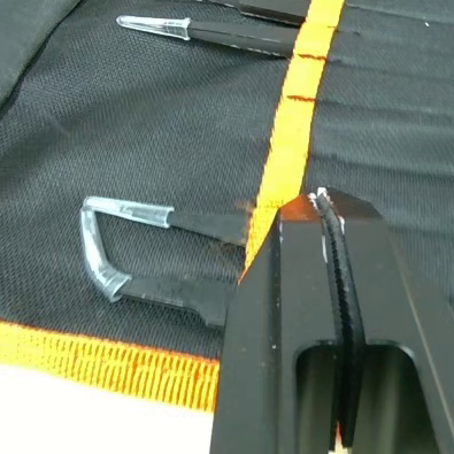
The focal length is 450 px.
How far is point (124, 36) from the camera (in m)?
0.147
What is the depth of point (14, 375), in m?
0.089
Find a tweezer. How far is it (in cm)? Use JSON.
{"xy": [276, 40], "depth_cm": 14.0}
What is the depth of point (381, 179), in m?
0.112
